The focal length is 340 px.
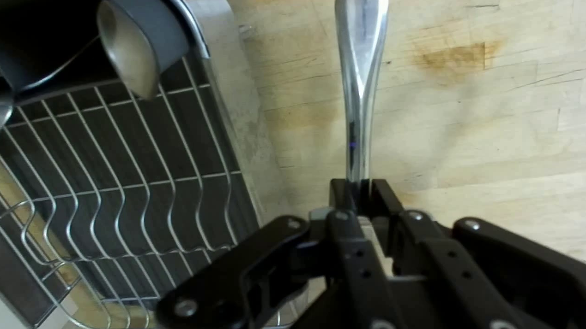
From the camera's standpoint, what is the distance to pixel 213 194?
0.34 m

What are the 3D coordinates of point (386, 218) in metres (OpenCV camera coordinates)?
(0.038, 0.022, 0.137)

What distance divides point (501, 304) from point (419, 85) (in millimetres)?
263

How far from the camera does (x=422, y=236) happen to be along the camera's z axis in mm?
111

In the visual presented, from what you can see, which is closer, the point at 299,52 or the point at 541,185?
the point at 299,52

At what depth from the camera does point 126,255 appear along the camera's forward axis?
40.0 cm

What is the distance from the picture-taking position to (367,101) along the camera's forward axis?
15.3 centimetres

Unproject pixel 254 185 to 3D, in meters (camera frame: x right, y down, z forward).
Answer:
(-0.028, 0.015, 0.242)

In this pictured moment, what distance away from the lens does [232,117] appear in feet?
0.72

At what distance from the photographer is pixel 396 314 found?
7.2 centimetres

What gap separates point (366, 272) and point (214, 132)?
242 millimetres

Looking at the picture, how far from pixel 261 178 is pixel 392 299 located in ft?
0.62

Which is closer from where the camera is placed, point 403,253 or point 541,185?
point 403,253

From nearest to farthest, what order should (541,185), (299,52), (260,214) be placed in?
(260,214)
(299,52)
(541,185)

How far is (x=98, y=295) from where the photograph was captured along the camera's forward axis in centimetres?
45.3

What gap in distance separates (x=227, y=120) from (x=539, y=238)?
0.35 meters

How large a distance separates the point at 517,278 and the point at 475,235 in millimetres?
17

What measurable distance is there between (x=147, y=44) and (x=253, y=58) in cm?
18.2

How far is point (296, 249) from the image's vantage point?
114mm

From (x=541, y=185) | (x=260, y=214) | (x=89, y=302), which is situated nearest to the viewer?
(x=260, y=214)

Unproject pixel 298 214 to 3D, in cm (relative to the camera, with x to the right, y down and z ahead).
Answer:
(0.6, 5.9, 39.8)

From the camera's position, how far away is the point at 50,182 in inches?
14.44

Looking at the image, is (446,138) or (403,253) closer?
(403,253)
